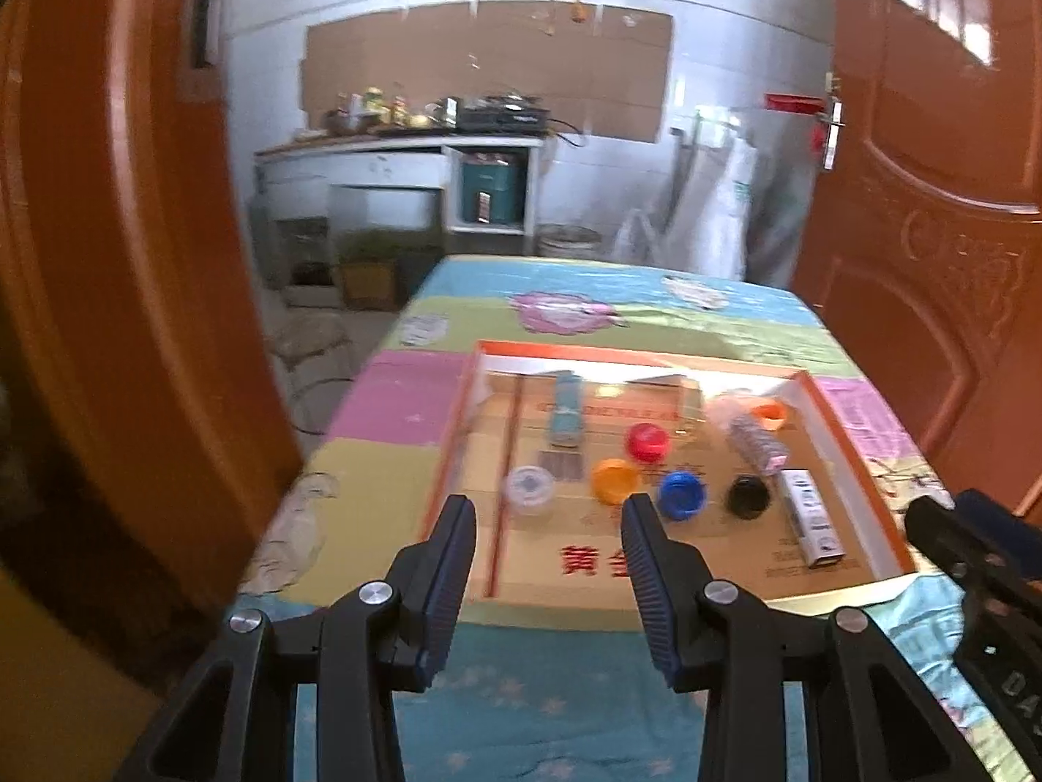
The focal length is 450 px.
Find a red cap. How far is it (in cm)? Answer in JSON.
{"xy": [647, 442], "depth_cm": 30.2}
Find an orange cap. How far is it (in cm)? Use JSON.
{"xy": [614, 479], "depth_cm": 27.7}
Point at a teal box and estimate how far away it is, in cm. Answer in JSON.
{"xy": [566, 418], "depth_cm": 31.7}
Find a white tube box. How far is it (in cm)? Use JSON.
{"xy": [811, 517], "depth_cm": 25.5}
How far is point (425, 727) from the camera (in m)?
0.158
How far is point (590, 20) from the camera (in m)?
1.491
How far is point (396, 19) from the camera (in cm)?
147.6
